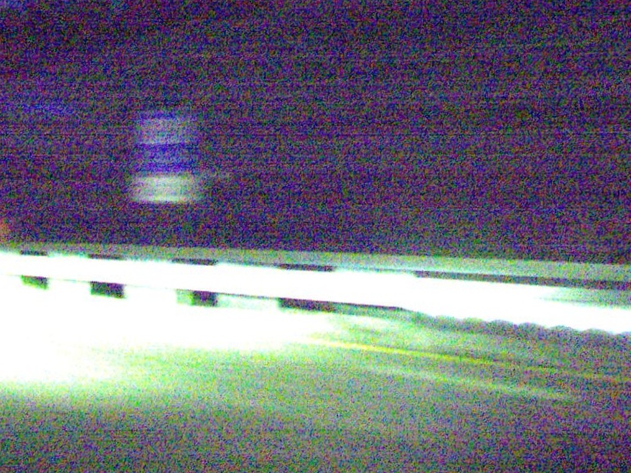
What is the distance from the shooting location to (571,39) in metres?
54.3

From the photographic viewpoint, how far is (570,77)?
173 feet

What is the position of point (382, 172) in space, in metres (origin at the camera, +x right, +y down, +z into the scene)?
(4.49, -4.27, 59.98)

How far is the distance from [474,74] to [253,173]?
19.2m

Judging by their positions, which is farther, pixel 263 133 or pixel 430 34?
pixel 263 133

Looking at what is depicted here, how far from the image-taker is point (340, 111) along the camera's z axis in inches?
2474

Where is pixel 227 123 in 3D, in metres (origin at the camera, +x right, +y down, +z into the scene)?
(-7.11, -8.93, 70.12)

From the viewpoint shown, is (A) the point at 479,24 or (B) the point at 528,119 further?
(A) the point at 479,24

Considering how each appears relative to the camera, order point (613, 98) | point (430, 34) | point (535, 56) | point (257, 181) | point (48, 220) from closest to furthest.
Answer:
point (613, 98) → point (535, 56) → point (430, 34) → point (257, 181) → point (48, 220)

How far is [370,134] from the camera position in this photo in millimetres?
60923

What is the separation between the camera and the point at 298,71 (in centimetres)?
6683

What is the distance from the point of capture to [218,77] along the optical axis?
7282 centimetres

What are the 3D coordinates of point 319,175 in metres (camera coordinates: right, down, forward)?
(0.29, -4.30, 63.41)

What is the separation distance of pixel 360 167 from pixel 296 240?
6981mm

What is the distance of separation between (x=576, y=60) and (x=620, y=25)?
3.60m

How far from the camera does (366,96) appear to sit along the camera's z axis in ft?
203

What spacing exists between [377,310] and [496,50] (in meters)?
48.1

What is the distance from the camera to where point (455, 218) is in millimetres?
54052

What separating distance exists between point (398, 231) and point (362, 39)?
17.7m

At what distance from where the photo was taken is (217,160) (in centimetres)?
7034

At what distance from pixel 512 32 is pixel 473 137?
42.3ft

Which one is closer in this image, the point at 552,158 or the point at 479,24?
the point at 552,158

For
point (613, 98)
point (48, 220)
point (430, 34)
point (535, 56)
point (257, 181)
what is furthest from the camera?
point (48, 220)
